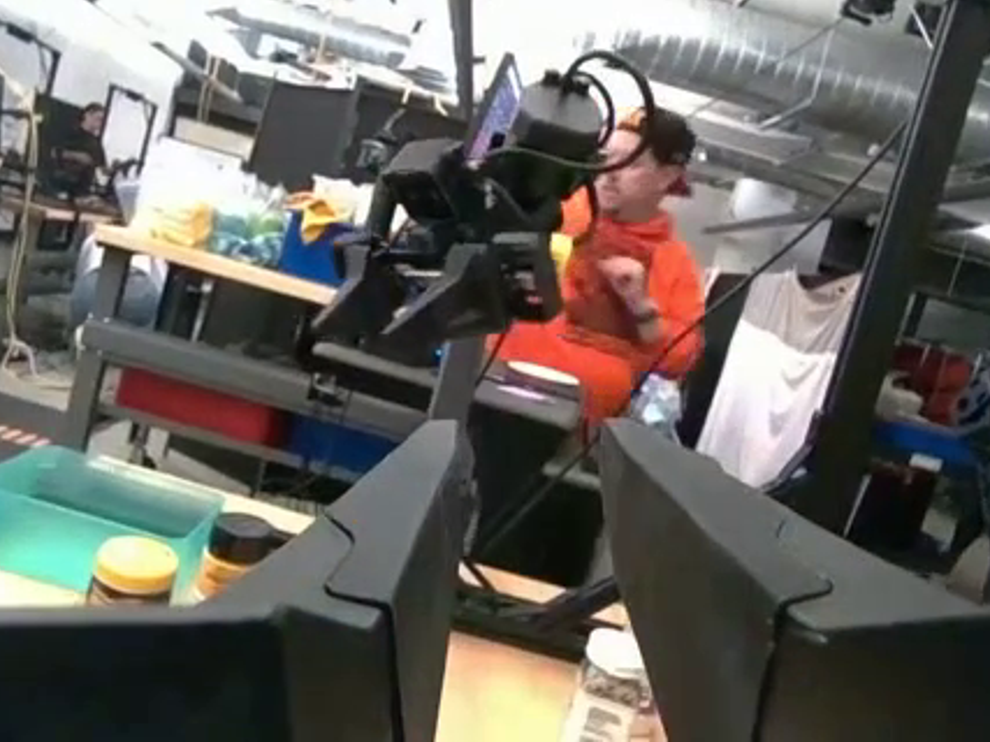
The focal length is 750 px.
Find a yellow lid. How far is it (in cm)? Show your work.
Position in the image: (133, 559)
Opposite edges: (96, 565), (177, 565)
Size in the image = 177 - 96 = 81 px
True size ~ 4.6 cm
Depth = focal length * true size / size in the image = 750 * 4.6 / 81 = 42.6 cm
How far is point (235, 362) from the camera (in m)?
2.318
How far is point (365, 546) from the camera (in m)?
0.068
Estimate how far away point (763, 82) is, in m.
4.150
